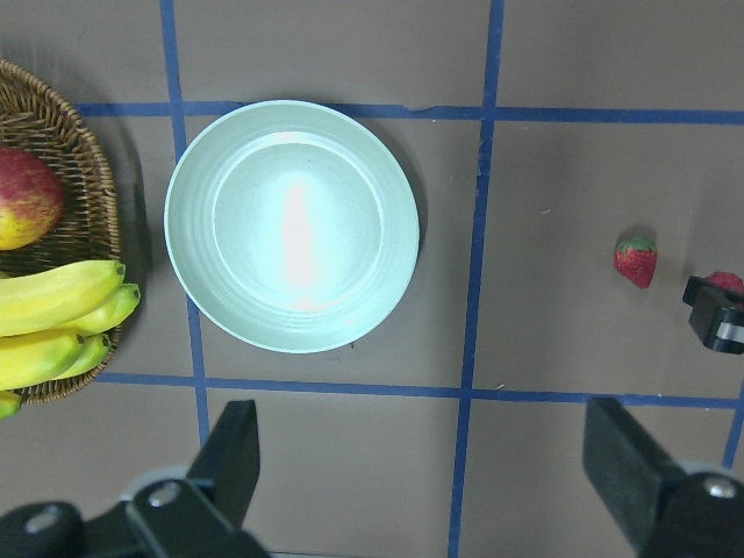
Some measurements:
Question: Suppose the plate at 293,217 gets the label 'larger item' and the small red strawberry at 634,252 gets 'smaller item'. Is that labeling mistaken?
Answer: No.

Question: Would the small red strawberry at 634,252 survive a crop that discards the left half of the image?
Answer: Yes.

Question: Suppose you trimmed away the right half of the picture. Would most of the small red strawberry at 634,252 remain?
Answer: No.

